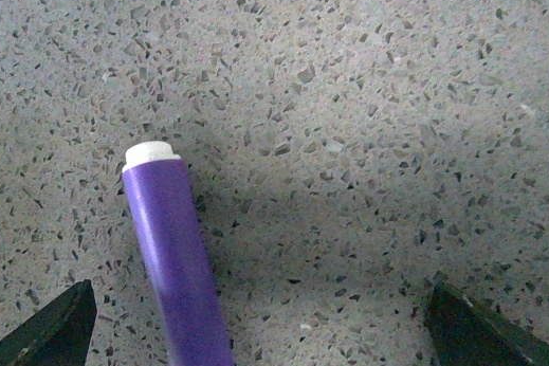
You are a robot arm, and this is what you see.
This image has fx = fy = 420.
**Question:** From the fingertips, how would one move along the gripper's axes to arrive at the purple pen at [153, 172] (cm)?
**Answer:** 2.4 centimetres to the left, then 2.9 centimetres up, then 1.0 centimetres forward.

